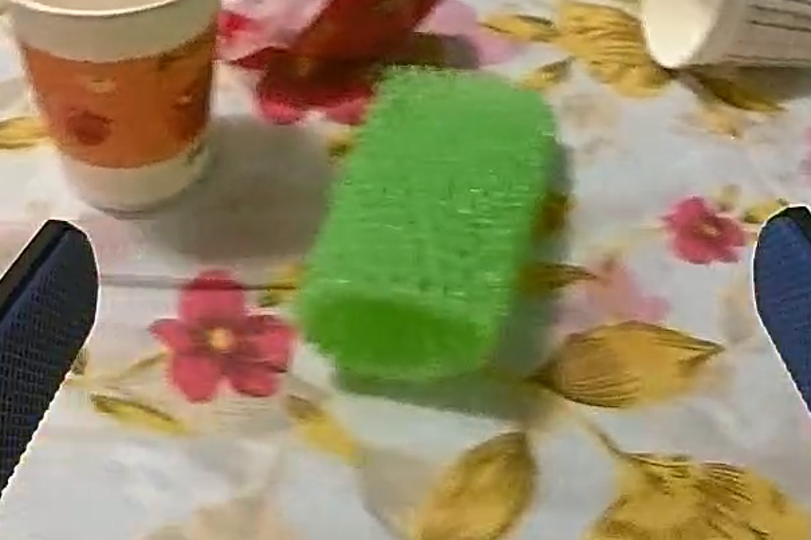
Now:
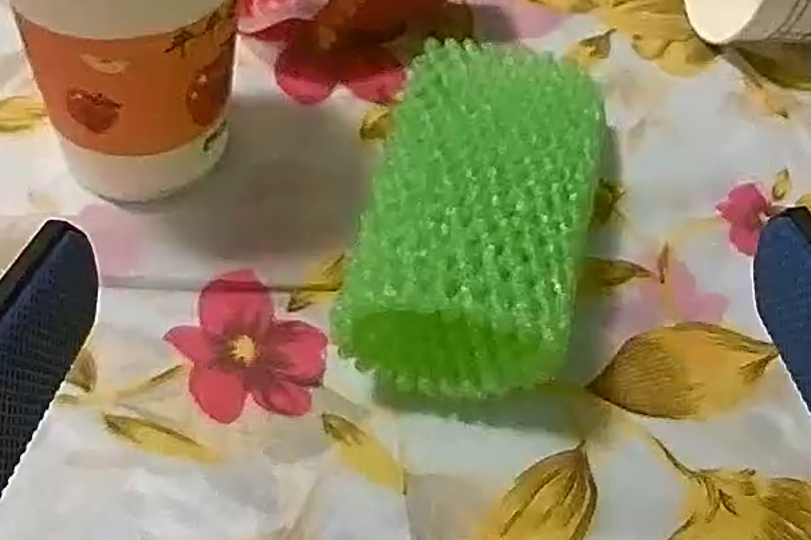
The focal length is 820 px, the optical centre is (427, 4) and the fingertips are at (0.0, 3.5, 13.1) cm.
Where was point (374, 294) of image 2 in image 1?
[336, 292]
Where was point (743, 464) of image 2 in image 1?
[677, 450]
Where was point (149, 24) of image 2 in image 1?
[138, 48]
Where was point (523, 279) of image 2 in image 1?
[474, 280]
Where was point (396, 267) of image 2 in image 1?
[356, 268]
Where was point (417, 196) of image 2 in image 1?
[375, 204]
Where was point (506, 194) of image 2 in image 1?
[459, 204]
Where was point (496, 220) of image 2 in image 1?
[450, 227]
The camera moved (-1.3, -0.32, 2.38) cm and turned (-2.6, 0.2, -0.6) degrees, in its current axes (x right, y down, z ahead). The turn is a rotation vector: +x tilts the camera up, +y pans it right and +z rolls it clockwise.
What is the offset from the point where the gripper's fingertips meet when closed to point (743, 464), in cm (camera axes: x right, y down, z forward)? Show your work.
Same point in image 1: (677, 450)
Lens distortion: too large to triangulate
Estimated depth ≈ 16.5 cm
Right of the camera ≈ 7.6 cm
Down from the camera ≈ 11.2 cm
Offset = (right, down, depth) − fingertips = (7.6, 11.2, 16.5) − (0.0, 3.5, 13.1) = (7.6, 7.7, 3.4) cm
Is that point where the fingertips would close? no
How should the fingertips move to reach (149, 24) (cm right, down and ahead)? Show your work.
Same point in image 1: (138, 48)
Lens distortion: too large to triangulate
Estimated depth ≈ 17.8 cm
Right of the camera ≈ -6.3 cm
Down from the camera ≈ 0.5 cm
Offset = (right, down, depth) − fingertips = (-6.3, 0.5, 17.8) − (0.0, 3.5, 13.1) = (-6.3, -3.0, 4.7) cm
Is that point where the fingertips would close? no
